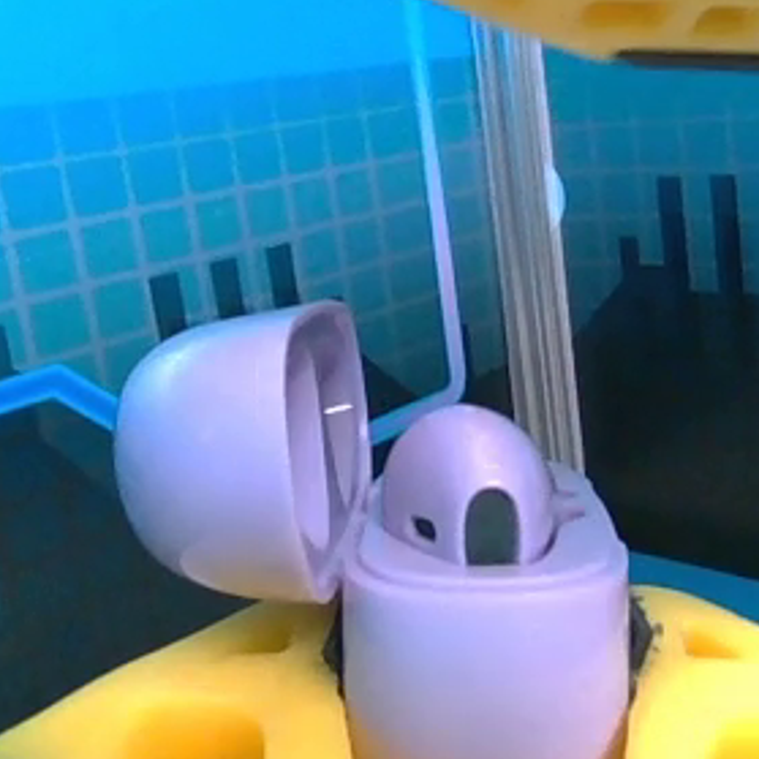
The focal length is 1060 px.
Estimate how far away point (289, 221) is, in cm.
69.4
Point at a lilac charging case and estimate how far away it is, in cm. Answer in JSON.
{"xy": [477, 708], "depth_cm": 6.4}
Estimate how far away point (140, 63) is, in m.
0.61
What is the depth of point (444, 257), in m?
0.80
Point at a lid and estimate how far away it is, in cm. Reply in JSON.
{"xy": [246, 450], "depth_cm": 6.7}
